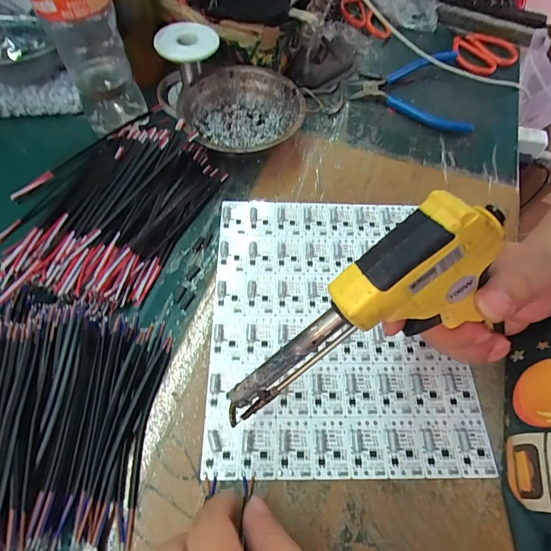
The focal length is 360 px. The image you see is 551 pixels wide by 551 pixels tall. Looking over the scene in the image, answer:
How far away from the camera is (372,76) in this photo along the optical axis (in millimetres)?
462

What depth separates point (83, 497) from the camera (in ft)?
0.729

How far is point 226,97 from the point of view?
16.36 inches

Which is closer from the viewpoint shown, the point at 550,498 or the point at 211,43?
the point at 550,498

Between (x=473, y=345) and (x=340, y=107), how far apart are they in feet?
1.037

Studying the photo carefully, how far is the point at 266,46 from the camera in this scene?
0.401 meters

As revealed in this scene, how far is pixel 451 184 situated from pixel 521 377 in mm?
211

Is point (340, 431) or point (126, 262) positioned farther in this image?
point (126, 262)

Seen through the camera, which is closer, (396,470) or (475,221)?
(475,221)

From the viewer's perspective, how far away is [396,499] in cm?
23.6

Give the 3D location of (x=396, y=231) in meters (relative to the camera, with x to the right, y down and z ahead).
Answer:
(0.064, -0.023, 0.191)

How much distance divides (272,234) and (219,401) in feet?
0.512

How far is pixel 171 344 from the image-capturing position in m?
0.286

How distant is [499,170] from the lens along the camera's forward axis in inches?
15.25

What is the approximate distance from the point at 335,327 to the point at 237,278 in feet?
0.446

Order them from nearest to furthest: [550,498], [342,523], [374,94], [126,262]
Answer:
[550,498]
[342,523]
[126,262]
[374,94]

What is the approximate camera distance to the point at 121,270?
0.988ft

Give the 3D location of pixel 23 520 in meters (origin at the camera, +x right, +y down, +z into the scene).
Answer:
(-0.144, 0.140, 0.202)

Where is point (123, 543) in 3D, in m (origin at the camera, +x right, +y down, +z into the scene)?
(-0.094, 0.166, 0.219)

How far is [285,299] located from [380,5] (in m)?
0.456

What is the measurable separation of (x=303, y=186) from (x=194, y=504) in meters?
0.291

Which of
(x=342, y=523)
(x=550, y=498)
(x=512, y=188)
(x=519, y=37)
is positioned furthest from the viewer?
(x=519, y=37)

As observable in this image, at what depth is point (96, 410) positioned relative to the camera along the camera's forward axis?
0.830 feet
